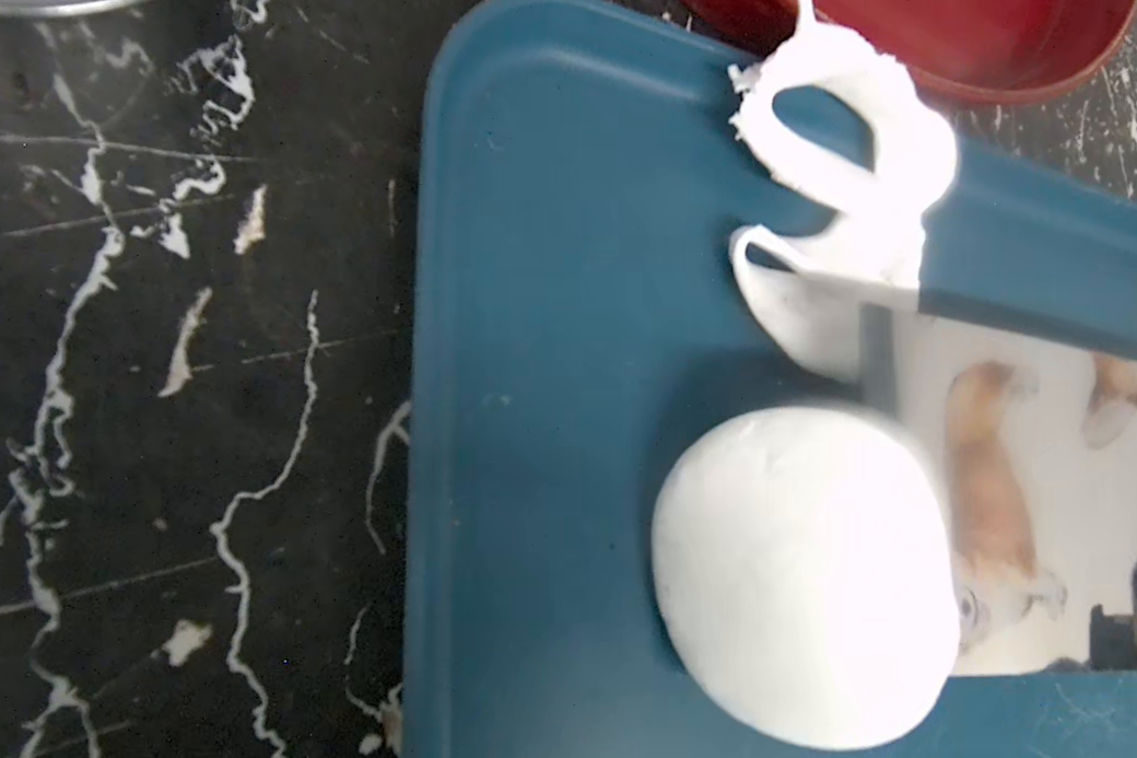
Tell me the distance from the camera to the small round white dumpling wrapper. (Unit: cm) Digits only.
14.4
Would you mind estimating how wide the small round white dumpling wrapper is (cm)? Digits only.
6.1
